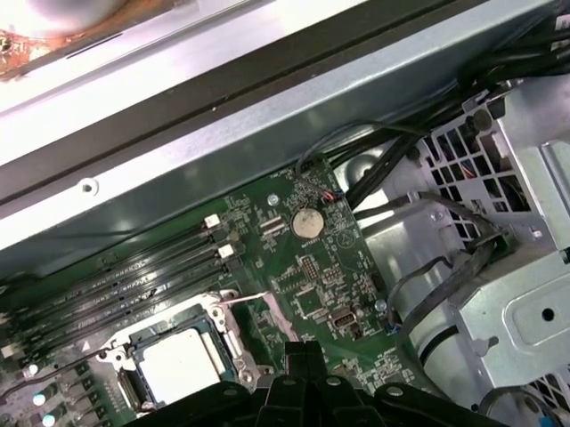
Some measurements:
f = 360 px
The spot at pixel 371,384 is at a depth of 236 mm.
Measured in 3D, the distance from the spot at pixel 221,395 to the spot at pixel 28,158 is 83 mm.
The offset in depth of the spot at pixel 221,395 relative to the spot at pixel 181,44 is -152 mm.
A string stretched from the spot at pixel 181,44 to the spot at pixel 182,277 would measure 169 mm.
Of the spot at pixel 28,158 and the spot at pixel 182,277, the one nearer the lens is the spot at pixel 28,158.
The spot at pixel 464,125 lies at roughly 184 mm from the camera.
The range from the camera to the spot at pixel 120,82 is 257 mm.
